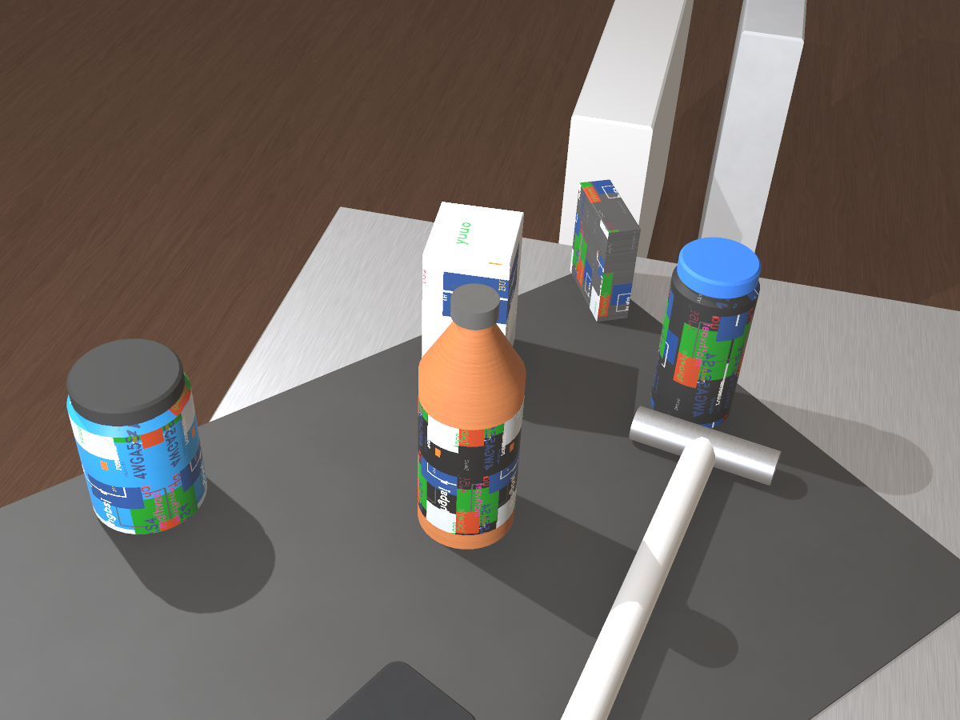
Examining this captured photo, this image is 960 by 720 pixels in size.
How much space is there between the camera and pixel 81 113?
2.99 metres

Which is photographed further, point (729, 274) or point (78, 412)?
point (729, 274)

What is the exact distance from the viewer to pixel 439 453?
2.490 feet

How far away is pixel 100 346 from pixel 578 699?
0.39 meters

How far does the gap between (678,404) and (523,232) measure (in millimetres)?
1794

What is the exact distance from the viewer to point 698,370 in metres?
0.87

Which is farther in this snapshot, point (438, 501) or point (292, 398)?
point (292, 398)

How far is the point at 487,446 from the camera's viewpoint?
74.9 cm

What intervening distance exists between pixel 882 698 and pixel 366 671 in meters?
0.33

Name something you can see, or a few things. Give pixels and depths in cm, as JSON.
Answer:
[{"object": "jar", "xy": [137, 435], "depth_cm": 74.5}]

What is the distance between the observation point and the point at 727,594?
79.1 centimetres

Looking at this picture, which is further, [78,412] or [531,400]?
[531,400]

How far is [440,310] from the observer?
34.99 inches

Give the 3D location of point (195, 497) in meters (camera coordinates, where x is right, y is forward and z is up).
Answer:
(-0.199, 0.815, -0.096)

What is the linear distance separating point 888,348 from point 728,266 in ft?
0.82

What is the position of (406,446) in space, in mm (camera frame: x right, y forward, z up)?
(-56, 887, -66)

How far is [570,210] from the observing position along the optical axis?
6.128 feet

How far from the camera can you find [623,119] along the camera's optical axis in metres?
1.76
